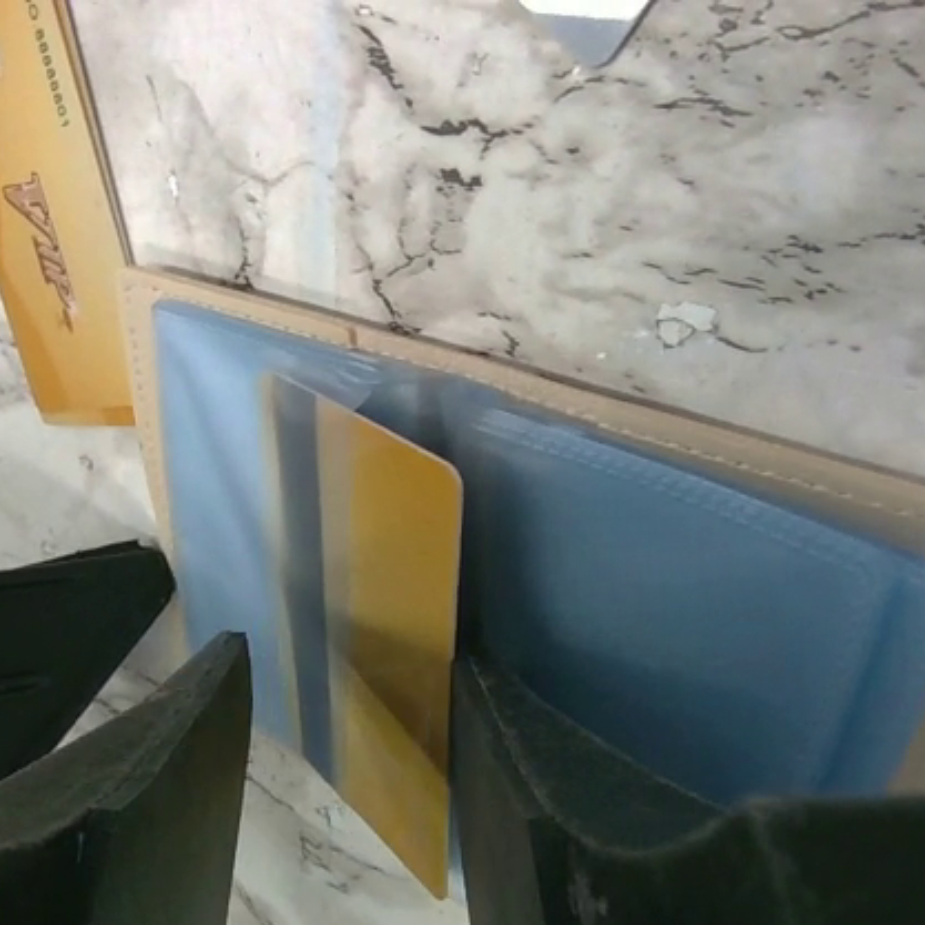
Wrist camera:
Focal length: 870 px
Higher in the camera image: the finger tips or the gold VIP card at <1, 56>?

In the camera image, the gold VIP card at <1, 56> appears higher than the finger tips.

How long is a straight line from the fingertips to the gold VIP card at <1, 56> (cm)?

Estimated at 14.0 cm.

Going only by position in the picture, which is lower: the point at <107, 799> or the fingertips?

The point at <107, 799> is lower in the picture.

